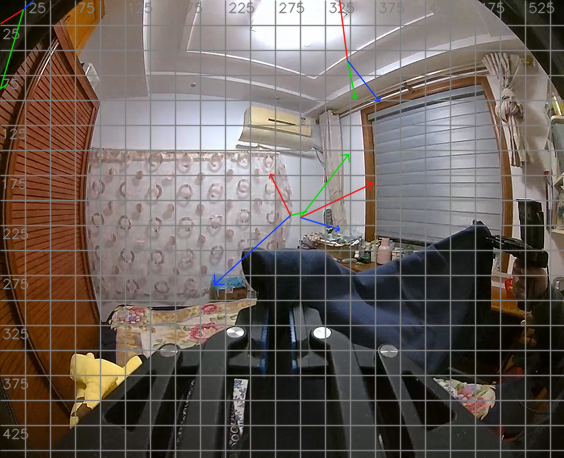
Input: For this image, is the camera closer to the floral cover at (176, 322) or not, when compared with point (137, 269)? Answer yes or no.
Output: Yes
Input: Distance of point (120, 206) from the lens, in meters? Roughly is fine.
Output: Point (120, 206) sits about 1.7 m away.
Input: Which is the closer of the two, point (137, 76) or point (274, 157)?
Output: Pretty sure it's point (137, 76).
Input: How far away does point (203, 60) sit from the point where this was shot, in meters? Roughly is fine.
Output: The depth is 1.4 m.
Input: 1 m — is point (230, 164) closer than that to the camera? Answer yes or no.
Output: No
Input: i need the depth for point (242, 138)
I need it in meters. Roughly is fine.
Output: It's 2.1 m away.
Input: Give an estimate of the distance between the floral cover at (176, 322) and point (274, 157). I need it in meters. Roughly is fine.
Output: roughly 2.0 m
